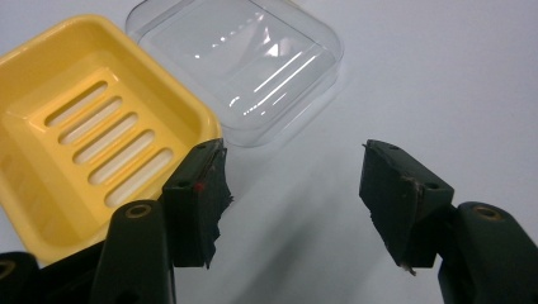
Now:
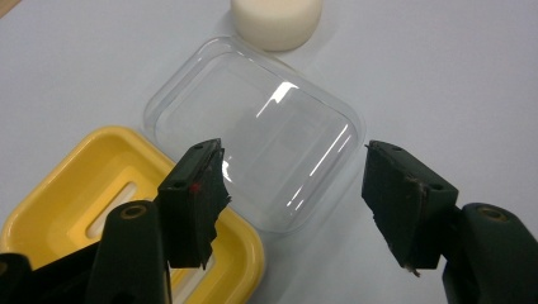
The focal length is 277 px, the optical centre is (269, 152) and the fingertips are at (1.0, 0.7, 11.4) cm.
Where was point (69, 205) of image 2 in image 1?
[33, 90]
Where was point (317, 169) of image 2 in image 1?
[289, 82]
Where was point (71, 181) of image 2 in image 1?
[40, 62]
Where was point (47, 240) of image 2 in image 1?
[3, 119]
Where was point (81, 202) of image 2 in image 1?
[48, 90]
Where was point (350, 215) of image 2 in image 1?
[319, 136]
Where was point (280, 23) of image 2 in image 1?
out of view
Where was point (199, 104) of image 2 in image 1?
[188, 26]
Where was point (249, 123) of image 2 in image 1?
[233, 44]
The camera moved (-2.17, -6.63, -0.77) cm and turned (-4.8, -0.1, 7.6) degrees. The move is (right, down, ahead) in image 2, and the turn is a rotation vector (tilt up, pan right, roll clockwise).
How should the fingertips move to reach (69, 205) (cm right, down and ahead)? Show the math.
Same point in image 1: (33, 90)
Lens distortion: small
Corrected for the turn = (33, 90) rotated by (4.8, 0.1, -7.6) degrees = (22, 98)
Shift in y = 98 - 205 = -107 px
Pixels from centre = 98 - 152 = -54 px
Depth = (focal length * move down - pixels from centre * move ahead) / shift = (277 * (-6.63) - (-54) * (-0.77)) / (-107) = (-1836.51 - 41.58) / (-107) = -1878.09 / (-107) = 17.6 cm
Right of the camera ≈ -12.9 cm
Down from the camera ≈ 3.5 cm
Offset = (right, down, depth) - fingertips = (-12.9, 3.5, 17.6) - (1.0, 0.7, 11.4) = (-13.9, 2.8, 6.2) cm
Would the fingertips close on that exact spot? no
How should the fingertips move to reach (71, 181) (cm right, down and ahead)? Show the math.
Same point in image 1: (40, 62)
Lens distortion: small
Corrected for the turn = (40, 62) rotated by (4.8, 0.1, -7.6) degrees = (23, 68)
Shift in y = 68 - 181 = -113 px
Pixels from centre = 68 - 152 = -84 px
Depth = (focal length * move down - pixels from centre * move ahead) / shift = (277 * (-6.63) - (-84) * (-0.77)) / (-113) = (-1836.51 - 64.68) / (-113) = -1901.19 / (-113) = 16.8 cm
Right of the camera = (x - centre x) * depth / focal length = (71 - 269) * 16.8 / 277 = -12.0 cm
Down from the camera = (y - centre y) * depth / focal length = (181 - 152) * 16.8 / 277 = 1.8 cm
Offset = (right, down, depth) - fingertips = (-12.0, 1.8, 16.8) - (1.0, 0.7, 11.4) = (-13.0, 1.1, 5.4) cm
Would the fingertips close on that exact spot? no
